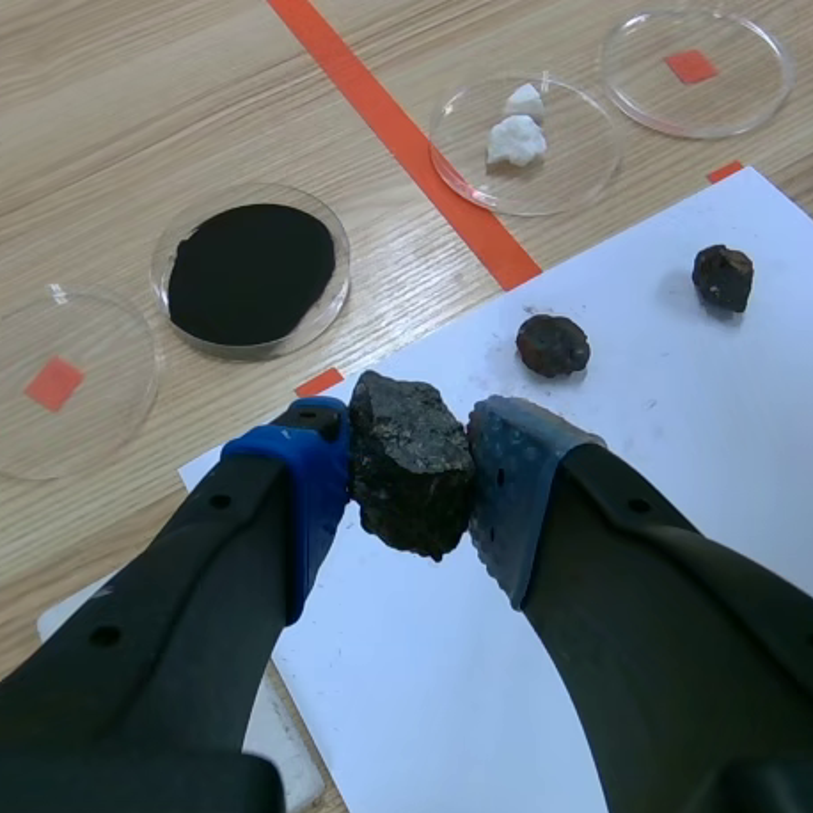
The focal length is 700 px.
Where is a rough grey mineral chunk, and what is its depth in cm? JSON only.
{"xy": [410, 460], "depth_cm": 13.6}
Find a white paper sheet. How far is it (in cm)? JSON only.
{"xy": [765, 418], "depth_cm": 27.4}
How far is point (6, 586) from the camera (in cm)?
26.3
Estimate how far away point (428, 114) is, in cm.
35.3
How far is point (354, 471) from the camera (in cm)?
14.3
